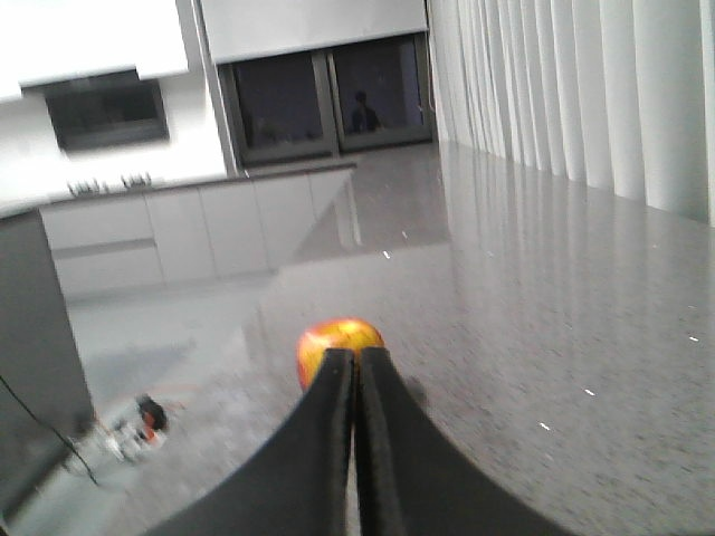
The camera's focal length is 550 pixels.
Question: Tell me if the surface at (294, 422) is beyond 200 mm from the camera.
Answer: nope

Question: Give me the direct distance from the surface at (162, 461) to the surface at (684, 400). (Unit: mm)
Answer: approximately 370 mm

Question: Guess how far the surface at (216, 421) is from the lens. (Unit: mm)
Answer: approximately 450 mm

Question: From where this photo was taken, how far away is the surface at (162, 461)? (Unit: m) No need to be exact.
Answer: approximately 0.40 m

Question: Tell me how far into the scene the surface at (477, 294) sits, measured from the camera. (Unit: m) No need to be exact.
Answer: approximately 0.66 m

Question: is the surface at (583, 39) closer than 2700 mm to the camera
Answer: yep

